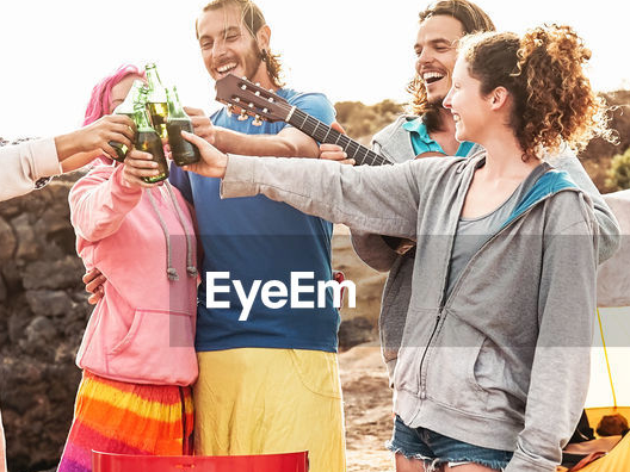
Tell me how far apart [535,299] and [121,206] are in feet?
3.75

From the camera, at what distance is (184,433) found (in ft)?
12.0

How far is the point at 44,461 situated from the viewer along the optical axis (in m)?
10.2

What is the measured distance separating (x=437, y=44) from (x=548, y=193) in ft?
3.10

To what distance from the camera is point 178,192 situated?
3767 mm

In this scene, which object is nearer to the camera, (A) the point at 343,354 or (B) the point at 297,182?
(B) the point at 297,182

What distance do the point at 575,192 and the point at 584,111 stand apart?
8.8 inches

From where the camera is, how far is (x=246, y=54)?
379 cm

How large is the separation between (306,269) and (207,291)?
0.90 ft

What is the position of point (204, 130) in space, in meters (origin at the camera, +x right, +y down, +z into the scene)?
(-0.27, -0.26, 3.36)

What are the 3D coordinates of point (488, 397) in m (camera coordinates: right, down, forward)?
(0.39, 0.36, 2.98)

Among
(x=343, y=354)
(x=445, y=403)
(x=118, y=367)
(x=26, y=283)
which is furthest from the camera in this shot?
(x=343, y=354)

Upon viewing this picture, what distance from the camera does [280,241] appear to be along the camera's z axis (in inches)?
143

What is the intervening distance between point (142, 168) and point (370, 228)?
0.56m

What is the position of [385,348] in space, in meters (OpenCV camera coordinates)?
(0.18, 0.28, 3.34)

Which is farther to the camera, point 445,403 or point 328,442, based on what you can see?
point 328,442

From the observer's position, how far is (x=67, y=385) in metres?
10.6

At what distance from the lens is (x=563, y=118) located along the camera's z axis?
3.10m

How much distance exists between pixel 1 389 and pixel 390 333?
7.73 metres

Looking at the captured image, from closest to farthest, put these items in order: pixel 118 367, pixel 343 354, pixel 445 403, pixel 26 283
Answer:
pixel 445 403, pixel 118 367, pixel 26 283, pixel 343 354

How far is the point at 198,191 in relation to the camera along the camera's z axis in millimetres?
3740

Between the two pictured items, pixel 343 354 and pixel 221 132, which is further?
pixel 343 354

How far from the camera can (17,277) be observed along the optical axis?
11.2 metres
